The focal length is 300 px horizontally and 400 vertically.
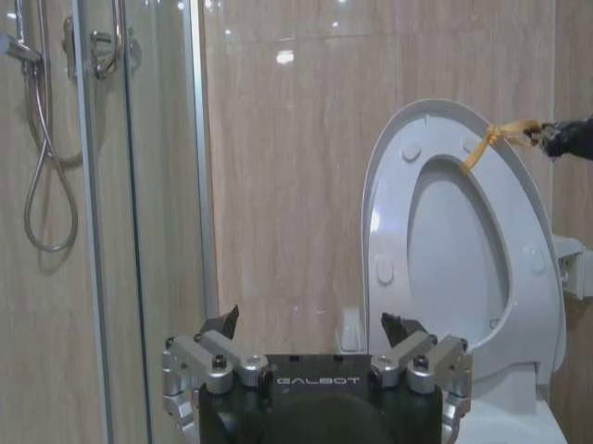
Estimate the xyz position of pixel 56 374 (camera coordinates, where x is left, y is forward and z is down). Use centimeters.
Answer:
(81.4, 99.4, 37.6)

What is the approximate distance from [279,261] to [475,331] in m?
0.559

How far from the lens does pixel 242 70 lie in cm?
91.3

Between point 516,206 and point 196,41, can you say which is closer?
point 516,206

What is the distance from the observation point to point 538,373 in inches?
23.88

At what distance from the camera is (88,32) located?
513 mm

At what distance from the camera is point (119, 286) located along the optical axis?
596 mm

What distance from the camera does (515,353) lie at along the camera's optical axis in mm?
591

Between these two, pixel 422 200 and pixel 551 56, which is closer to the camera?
pixel 422 200

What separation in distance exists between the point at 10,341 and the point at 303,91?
45.36 inches

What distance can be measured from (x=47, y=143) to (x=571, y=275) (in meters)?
1.613

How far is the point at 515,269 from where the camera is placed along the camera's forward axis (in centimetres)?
59.2

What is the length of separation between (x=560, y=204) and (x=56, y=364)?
5.497ft

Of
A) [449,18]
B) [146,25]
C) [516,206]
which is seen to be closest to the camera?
[516,206]

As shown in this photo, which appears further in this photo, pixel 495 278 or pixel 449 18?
pixel 449 18

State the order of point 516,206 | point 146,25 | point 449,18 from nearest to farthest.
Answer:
point 516,206
point 146,25
point 449,18

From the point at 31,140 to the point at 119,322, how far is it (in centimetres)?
75.4

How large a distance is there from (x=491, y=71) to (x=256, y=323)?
934mm

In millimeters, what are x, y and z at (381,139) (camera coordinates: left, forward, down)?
(-182, 666, -143)

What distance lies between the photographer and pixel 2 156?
3.243 ft

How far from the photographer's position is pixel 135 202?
2.135 ft

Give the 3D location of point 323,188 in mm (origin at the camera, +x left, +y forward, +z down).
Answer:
(-77, 948, -87)

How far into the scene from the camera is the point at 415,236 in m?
0.646
